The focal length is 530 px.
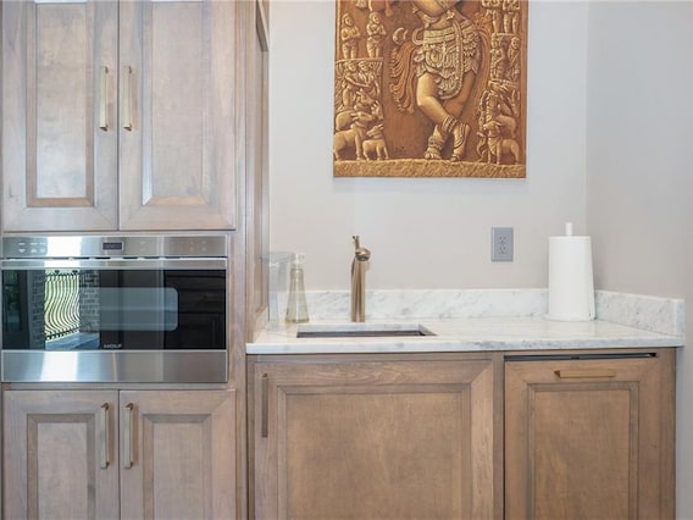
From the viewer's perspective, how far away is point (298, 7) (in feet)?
6.33

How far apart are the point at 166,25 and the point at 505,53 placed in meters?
1.22

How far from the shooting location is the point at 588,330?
1.65m

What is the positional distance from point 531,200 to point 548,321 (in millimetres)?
461

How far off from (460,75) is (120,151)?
48.3 inches

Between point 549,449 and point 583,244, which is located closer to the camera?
point 549,449

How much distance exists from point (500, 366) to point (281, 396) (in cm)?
60

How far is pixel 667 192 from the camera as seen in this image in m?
1.57

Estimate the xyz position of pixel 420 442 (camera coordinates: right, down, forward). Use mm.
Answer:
(198, 490, 1435)

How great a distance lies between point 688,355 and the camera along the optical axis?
149 centimetres

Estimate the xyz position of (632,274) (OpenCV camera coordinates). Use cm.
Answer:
(93, 5, 175)

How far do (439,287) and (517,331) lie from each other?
419 mm

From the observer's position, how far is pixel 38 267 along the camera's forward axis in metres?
1.37

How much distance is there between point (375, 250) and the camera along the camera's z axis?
1.97 meters

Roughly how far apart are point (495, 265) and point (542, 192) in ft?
1.07

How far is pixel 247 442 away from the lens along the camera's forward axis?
1405mm

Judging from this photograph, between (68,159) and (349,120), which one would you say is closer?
(68,159)

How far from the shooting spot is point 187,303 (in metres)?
1.39

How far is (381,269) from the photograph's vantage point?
1.97 metres

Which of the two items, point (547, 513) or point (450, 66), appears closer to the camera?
point (547, 513)

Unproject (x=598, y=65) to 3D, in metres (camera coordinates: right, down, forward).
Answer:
(0.91, -0.70, 1.95)
